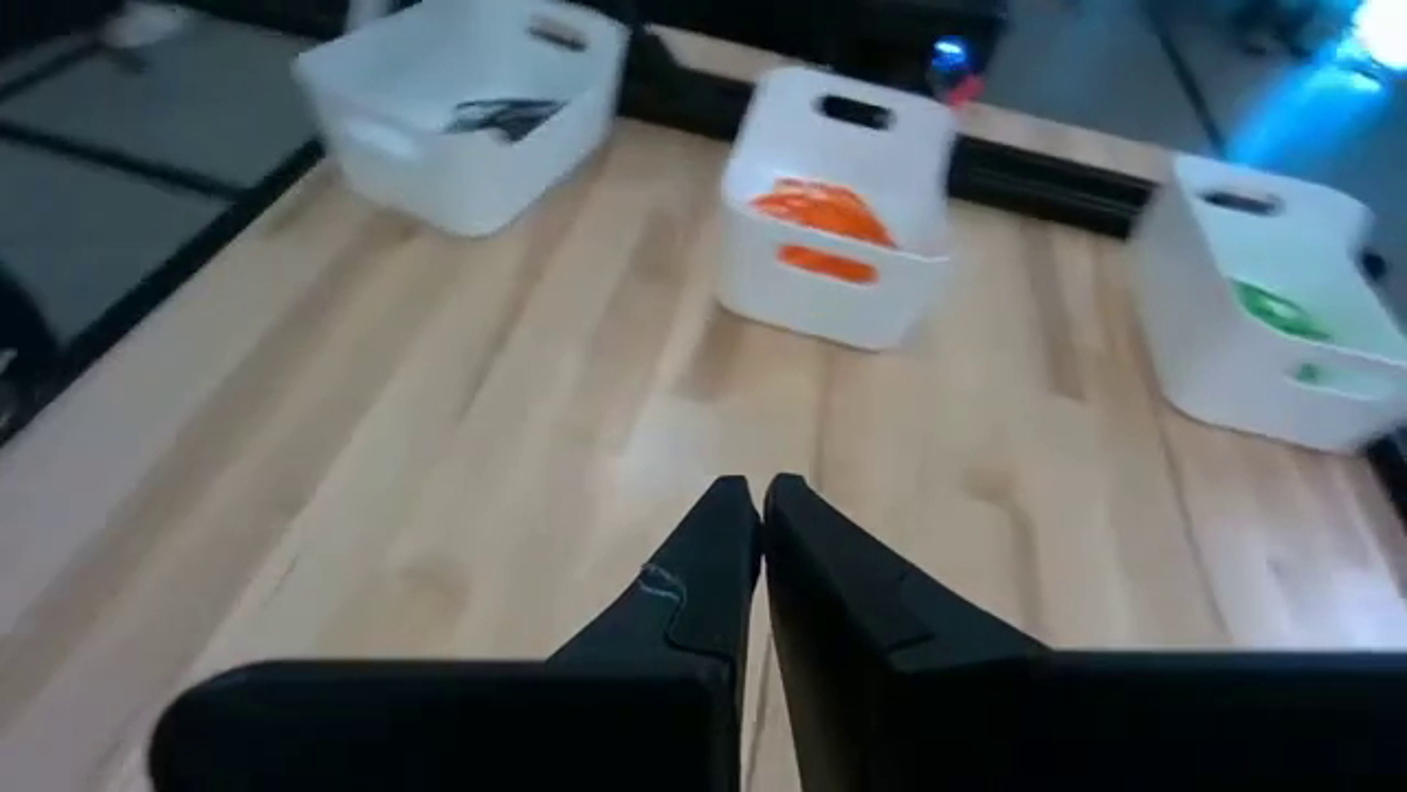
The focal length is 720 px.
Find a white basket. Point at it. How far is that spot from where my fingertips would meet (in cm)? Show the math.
Where the fingertips would meet: at (769, 515), depth ≈ 10.9 cm
White basket: at (456, 51), depth ≈ 54.5 cm
Forward = object depth − fingertip depth = 54.5 − 10.9 = 43.6 cm
Right of the fingertips ≈ -19.8 cm
Down from the fingertips ≈ -28.1 cm
Distance = √(forward² + right² + down²) = √(43.6² + (-19.8)² + (-28.1)²) = 55.5 cm
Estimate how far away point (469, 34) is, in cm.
54.7
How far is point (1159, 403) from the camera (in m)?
0.46
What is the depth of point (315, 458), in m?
0.34
